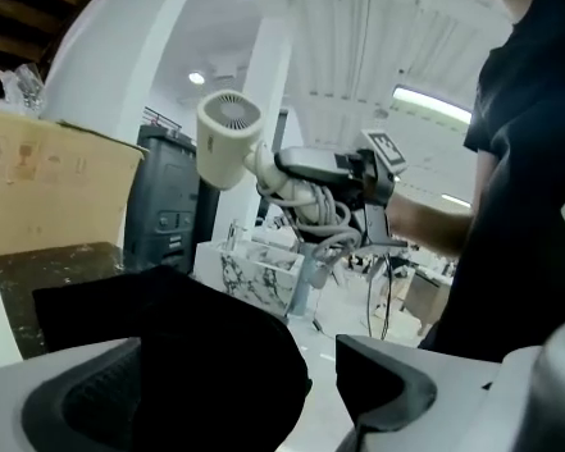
[INFO] depth offset the spot at (69, 247) relative to the spot at (291, 204): 53 mm
[INFO] the spot at (331, 211) depth estimate: 220 mm
[INFO] measured depth of the spot at (399, 246): 229 mm
[INFO] depth reading for the spot at (327, 214): 222 mm
